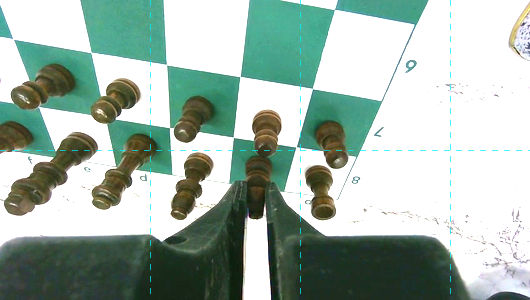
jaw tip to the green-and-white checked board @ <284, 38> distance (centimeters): 8
